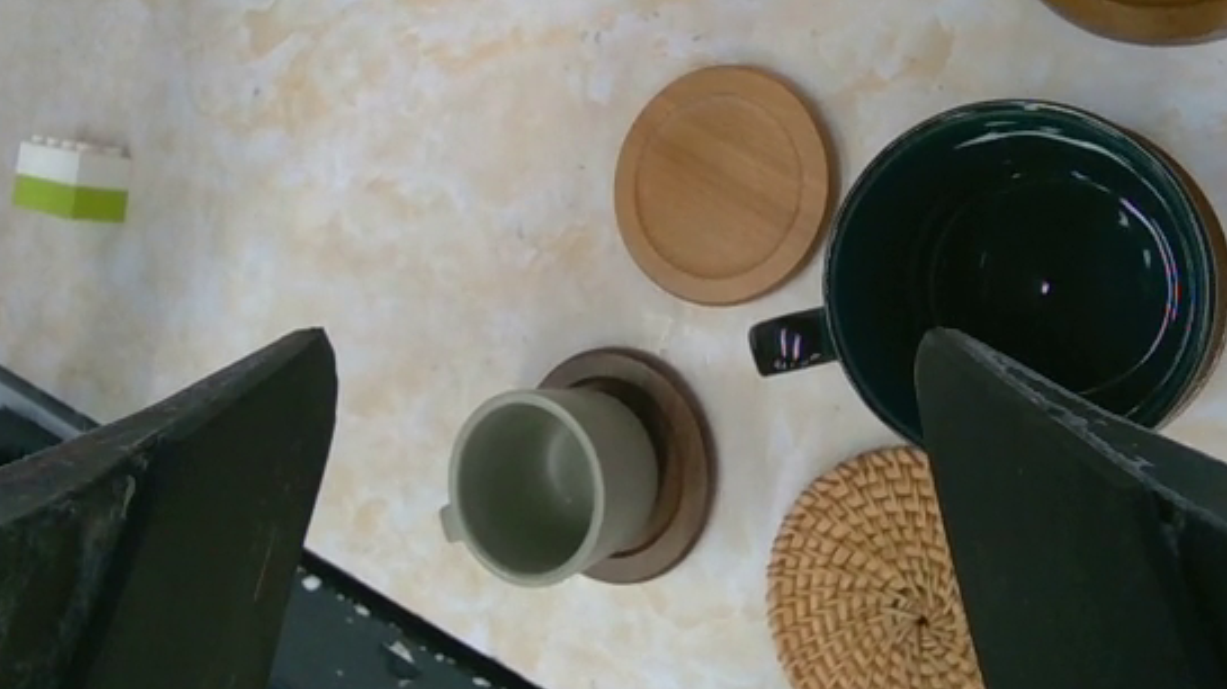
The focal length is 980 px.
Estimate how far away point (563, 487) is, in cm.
38.1
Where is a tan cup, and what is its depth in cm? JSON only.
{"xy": [554, 462], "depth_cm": 38.0}
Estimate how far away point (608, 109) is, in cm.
40.0
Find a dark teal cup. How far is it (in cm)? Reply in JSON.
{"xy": [1025, 233], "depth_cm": 30.7}
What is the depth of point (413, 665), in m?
0.43
